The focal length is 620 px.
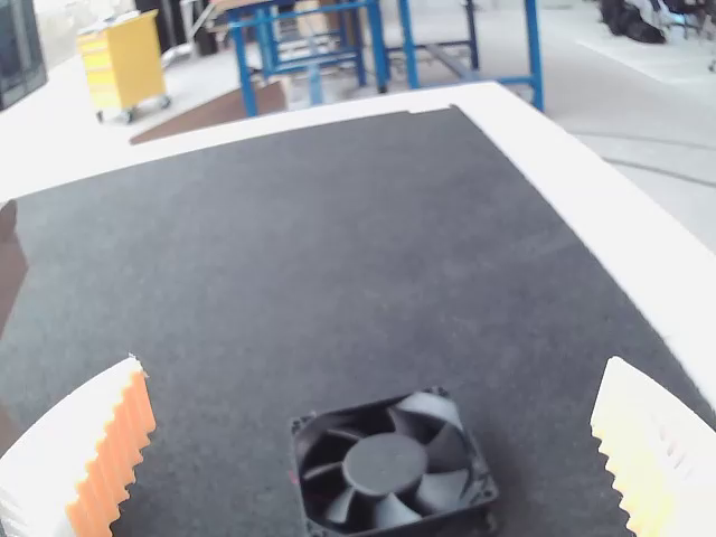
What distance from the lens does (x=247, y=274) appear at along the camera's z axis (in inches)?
22.03

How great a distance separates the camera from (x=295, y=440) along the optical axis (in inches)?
12.65

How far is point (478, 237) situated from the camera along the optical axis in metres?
0.563

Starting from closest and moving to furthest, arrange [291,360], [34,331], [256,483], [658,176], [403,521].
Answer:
[403,521], [256,483], [291,360], [34,331], [658,176]

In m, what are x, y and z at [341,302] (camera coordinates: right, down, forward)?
(-0.020, 0.017, 0.497)

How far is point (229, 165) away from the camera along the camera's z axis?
0.848 meters

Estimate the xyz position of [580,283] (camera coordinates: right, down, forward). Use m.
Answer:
(0.172, 0.001, 0.473)

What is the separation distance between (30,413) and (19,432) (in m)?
0.023

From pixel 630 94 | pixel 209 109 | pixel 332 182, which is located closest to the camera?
pixel 332 182

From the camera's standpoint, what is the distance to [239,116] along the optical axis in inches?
139.68

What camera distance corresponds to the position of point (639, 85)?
4.326 m

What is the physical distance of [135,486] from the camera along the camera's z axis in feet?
1.123

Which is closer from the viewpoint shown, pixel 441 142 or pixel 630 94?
pixel 441 142

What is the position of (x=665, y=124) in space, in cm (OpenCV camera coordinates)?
(193.6, -102.0, 343.7)

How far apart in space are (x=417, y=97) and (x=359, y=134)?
229 mm

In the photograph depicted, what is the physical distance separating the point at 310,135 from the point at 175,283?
0.429 metres

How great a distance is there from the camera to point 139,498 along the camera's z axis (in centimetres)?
33.4

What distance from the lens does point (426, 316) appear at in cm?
46.6

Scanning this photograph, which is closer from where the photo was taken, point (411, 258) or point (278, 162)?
point (411, 258)

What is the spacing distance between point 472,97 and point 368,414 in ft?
2.681

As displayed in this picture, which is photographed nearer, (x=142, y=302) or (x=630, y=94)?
(x=142, y=302)

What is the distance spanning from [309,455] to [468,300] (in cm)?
20.9

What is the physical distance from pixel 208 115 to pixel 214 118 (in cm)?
4.3
